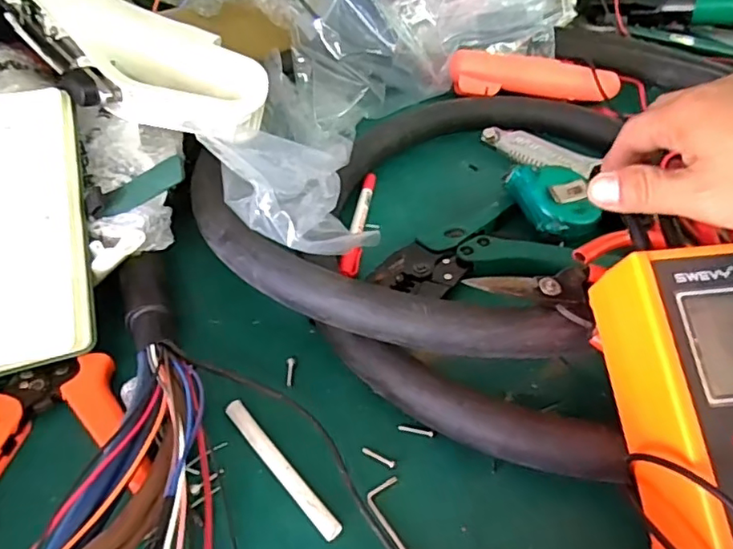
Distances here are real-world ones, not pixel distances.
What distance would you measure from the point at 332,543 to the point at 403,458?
0.206 ft

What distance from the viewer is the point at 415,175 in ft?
1.808

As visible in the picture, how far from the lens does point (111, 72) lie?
1.411ft

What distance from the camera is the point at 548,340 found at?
341 millimetres

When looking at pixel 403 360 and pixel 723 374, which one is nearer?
pixel 723 374

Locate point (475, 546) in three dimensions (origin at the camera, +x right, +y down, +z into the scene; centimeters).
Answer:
(5.8, 14.4, 30.2)

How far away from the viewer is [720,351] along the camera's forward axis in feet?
0.882

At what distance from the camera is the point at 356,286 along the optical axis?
350 mm

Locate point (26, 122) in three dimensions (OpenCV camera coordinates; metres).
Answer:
(-0.248, -0.111, 0.411)

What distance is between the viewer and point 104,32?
0.445m

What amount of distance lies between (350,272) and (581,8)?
23.20 inches

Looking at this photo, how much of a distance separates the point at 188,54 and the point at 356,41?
0.157 m

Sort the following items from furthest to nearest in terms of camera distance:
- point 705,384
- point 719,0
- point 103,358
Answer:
point 719,0 > point 103,358 > point 705,384

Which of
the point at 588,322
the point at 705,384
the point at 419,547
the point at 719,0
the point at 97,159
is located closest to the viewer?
the point at 705,384

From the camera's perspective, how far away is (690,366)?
264mm

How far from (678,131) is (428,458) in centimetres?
22.0

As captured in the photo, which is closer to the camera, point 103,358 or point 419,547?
point 419,547

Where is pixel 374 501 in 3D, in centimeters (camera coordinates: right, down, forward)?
(0.5, 12.7, 31.8)

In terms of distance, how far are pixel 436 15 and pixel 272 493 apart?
499 millimetres

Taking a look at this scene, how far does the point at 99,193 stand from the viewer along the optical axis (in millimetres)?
398

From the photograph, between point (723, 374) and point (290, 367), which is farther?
point (290, 367)

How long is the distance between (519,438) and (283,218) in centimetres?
18.8

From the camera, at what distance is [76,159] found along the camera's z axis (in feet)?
1.362
